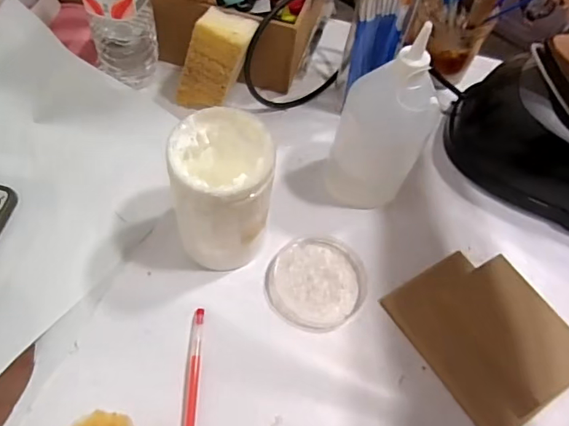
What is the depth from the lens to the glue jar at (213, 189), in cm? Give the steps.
Edge pixels: (220, 107), (220, 271)
True span across the line of sight ≈ 14.2 cm
Span in pixels = 271 - 107 = 164 px
Focal length ≈ 490 px
Distance from the camera = focal length × true span / span in pixels = 490 × 14.2 / 164 = 42.4 cm
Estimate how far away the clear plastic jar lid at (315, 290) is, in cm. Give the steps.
Edge pixels: (264, 283), (366, 283)
True span across the line of sight ≈ 9.4 cm
Span in pixels = 366 - 264 = 102 px
Distance from the camera = focal length × true span / span in pixels = 490 × 9.4 / 102 = 45.2 cm
